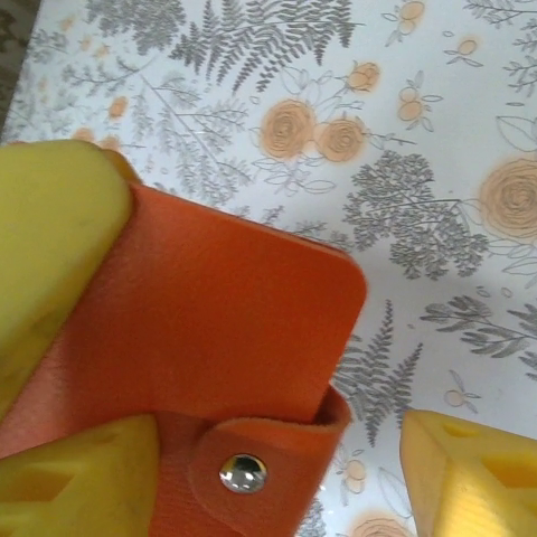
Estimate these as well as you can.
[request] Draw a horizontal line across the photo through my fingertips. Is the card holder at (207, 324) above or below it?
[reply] above
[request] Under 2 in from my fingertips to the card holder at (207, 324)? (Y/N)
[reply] Y
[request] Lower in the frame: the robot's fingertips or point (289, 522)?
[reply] point (289, 522)
